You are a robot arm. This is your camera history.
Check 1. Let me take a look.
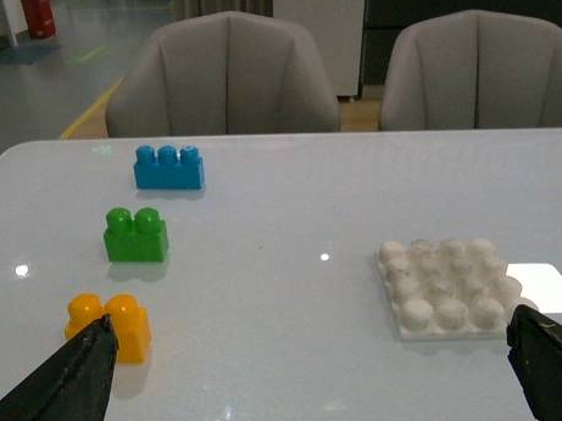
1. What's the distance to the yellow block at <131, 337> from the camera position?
about 16.1 inches
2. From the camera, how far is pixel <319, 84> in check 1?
about 39.2 inches
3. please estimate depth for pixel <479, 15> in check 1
about 40.9 inches
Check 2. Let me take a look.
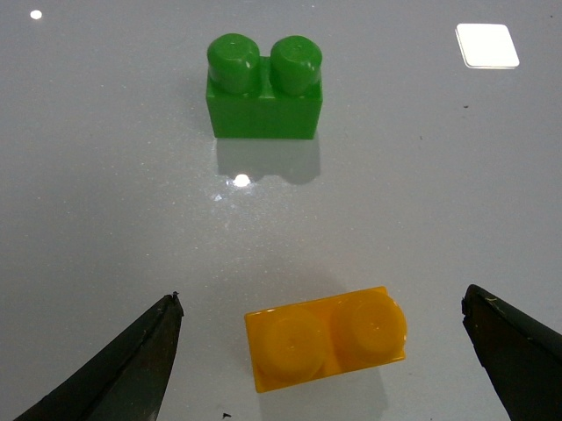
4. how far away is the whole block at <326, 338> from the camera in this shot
about 5.2 inches
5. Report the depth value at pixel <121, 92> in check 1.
about 39.2 inches
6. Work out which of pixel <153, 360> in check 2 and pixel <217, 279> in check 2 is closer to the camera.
pixel <153, 360> in check 2
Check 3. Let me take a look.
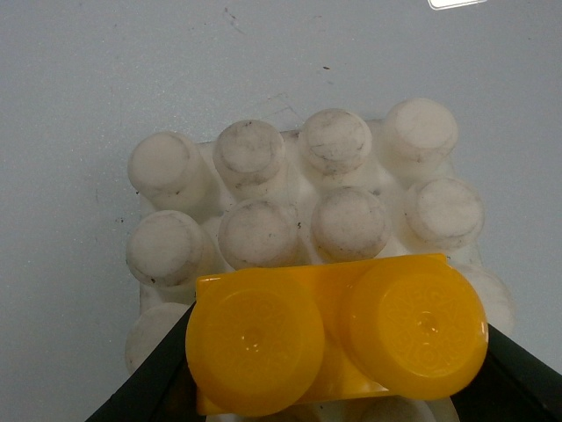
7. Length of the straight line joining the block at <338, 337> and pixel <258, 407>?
about 0.9 inches
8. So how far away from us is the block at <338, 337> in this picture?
about 2.9 inches
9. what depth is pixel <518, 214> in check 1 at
about 25.6 inches
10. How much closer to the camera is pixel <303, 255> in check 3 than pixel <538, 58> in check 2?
6.2 inches
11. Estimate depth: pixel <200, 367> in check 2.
about 7.0 inches
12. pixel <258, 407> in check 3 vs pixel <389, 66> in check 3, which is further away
pixel <389, 66> in check 3
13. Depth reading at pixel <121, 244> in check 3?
about 5.7 inches
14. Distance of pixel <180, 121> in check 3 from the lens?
about 6.4 inches
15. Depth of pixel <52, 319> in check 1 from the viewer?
about 18.6 inches
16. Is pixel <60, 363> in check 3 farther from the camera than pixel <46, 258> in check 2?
nope
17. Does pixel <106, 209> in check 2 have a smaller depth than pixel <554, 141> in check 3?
nope
